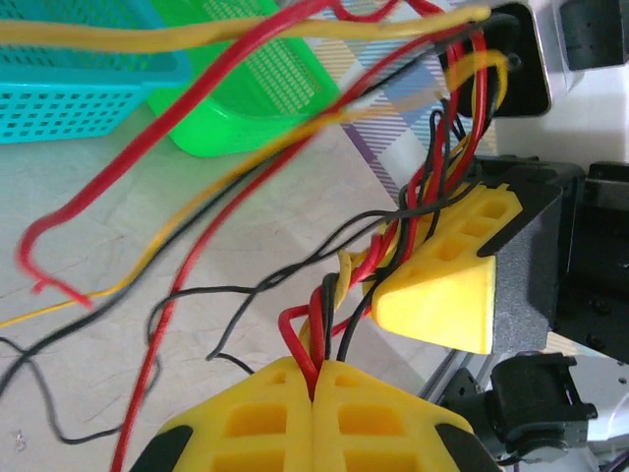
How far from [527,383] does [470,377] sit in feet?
0.533

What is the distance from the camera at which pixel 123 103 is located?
317mm

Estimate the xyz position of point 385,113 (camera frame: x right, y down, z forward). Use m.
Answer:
(0.148, -0.239, 0.743)

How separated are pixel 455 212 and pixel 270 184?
37.5cm

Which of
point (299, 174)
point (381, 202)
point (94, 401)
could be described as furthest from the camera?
point (381, 202)

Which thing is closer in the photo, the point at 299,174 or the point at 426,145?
the point at 299,174

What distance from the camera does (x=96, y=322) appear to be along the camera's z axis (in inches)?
10.92

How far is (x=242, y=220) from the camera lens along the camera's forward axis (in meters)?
0.425

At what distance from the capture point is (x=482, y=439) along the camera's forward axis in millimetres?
388

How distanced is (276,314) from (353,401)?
1.048 ft

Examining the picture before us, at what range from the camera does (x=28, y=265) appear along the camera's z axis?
10.28 inches

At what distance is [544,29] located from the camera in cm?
12.2

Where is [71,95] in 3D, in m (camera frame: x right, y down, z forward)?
(-0.170, -0.101, 0.273)

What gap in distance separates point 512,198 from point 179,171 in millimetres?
350

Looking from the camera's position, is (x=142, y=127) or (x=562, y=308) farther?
(x=142, y=127)

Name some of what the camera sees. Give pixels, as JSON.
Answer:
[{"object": "red wire", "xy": [297, 345]}]

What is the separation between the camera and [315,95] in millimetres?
538

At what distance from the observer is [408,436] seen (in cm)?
6.0
